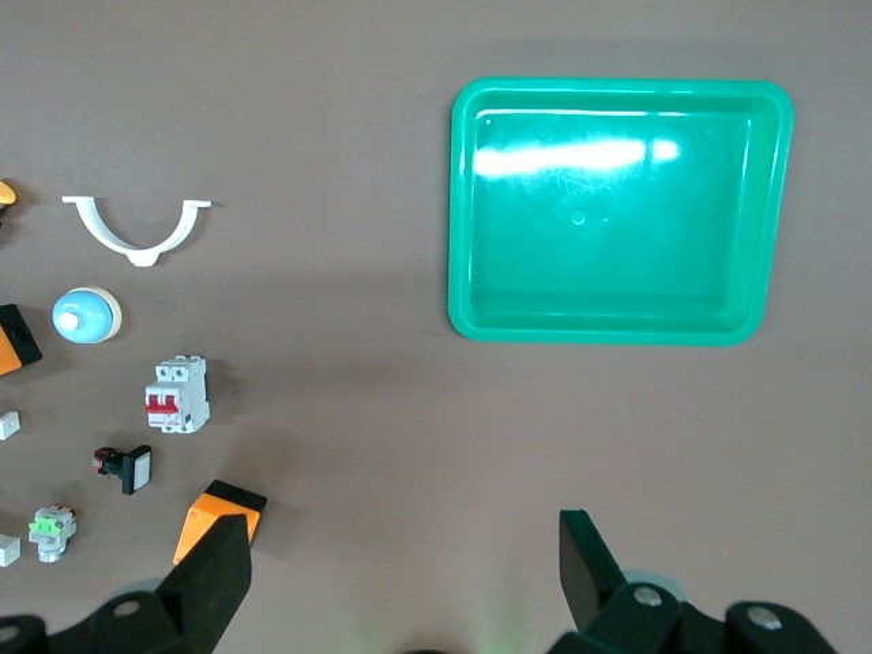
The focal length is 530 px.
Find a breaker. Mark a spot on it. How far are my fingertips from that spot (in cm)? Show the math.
Where the fingertips would meet: at (404, 521), depth ≈ 16.4 cm
Breaker: at (177, 398), depth ≈ 55.0 cm
Forward = object depth − fingertip depth = 55.0 − 16.4 = 38.6 cm
Right of the fingertips ≈ -26.3 cm
Down from the fingertips ≈ 1.3 cm
Straight-line distance = √(forward² + right² + down²) = √(38.6² + (-26.3)² + 1.3²) = 46.7 cm
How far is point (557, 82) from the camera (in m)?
0.509
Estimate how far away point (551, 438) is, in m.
0.619
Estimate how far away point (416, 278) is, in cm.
58.2
